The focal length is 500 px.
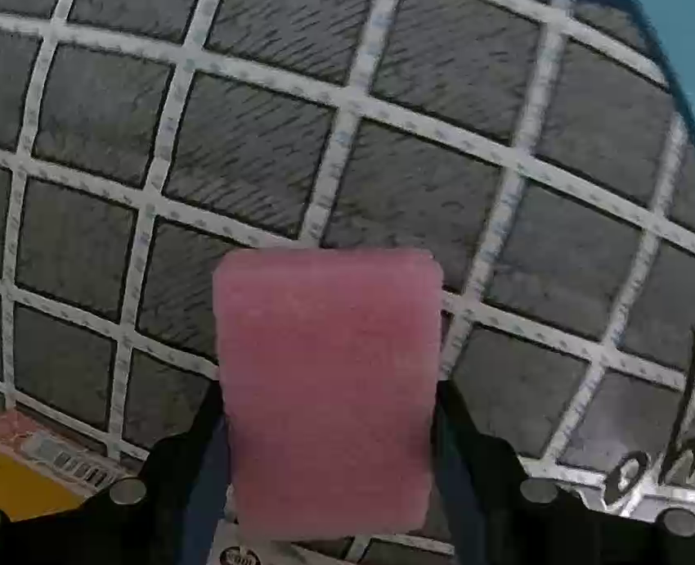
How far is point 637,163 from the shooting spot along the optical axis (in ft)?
0.478

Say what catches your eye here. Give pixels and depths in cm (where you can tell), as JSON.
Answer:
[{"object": "pink sponge", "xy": [328, 390], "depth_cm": 10.1}, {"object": "grey grid-patterned cloth", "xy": [262, 38]}]

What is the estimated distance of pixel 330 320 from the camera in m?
0.099

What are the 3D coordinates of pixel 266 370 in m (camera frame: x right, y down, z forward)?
(-0.016, 0.018, 0.099)

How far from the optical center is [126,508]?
71 mm

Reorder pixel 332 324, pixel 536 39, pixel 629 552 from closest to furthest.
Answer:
1. pixel 629 552
2. pixel 332 324
3. pixel 536 39

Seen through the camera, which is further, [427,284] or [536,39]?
[536,39]

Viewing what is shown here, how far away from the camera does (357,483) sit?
10.7 cm

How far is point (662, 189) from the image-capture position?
0.148 metres

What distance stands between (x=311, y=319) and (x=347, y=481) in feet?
0.127

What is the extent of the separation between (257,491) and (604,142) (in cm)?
14.5

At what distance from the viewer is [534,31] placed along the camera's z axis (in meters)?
0.135

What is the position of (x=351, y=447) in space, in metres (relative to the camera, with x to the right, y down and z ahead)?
(0.001, 0.036, 0.105)

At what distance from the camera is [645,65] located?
135 millimetres

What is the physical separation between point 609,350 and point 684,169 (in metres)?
0.072

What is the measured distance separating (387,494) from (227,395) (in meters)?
0.043

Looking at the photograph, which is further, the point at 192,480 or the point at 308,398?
the point at 308,398

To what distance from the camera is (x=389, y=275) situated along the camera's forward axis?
0.099 metres
